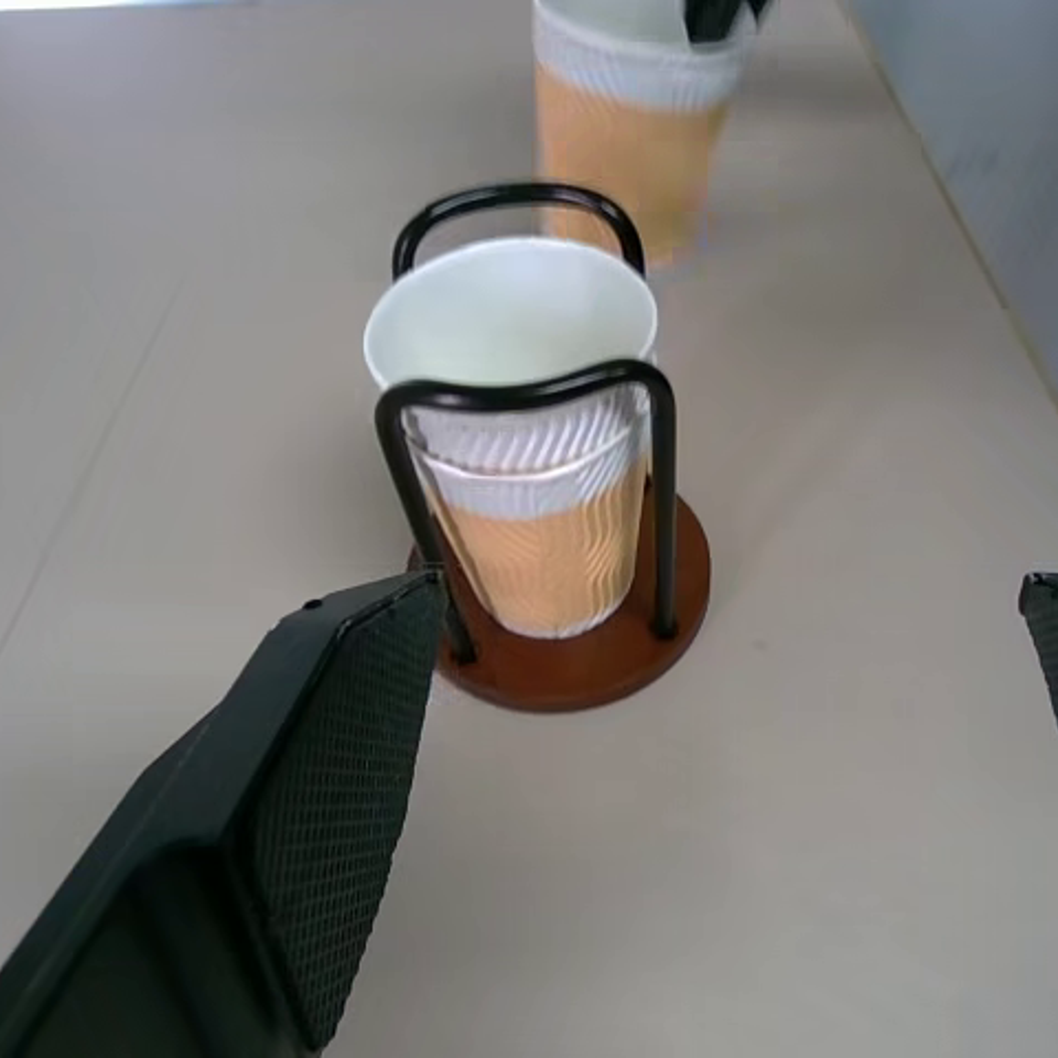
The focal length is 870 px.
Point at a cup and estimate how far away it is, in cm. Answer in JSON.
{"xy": [629, 98], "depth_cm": 30.0}
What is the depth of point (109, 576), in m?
0.312
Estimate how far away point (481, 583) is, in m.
0.256
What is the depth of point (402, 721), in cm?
8.9
